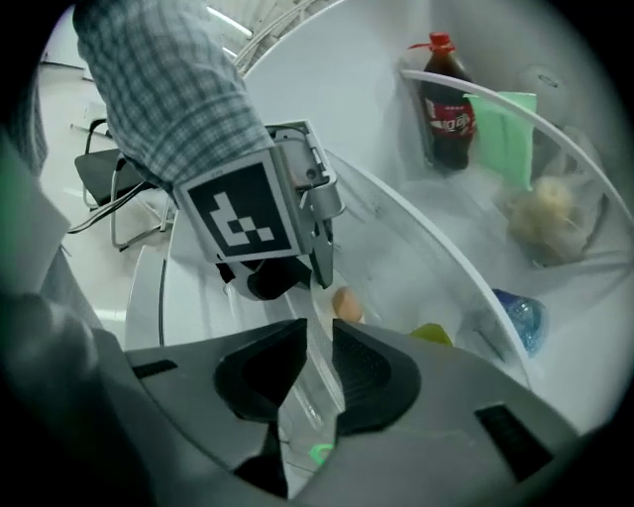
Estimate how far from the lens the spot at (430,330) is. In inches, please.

8.9 inches

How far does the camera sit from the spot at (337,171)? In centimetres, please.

25.8 centimetres

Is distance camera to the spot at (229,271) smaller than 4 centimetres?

no

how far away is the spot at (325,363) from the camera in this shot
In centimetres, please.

14.8 centimetres

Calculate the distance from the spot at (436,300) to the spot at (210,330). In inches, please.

18.7 inches

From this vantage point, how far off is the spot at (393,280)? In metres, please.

0.375 metres

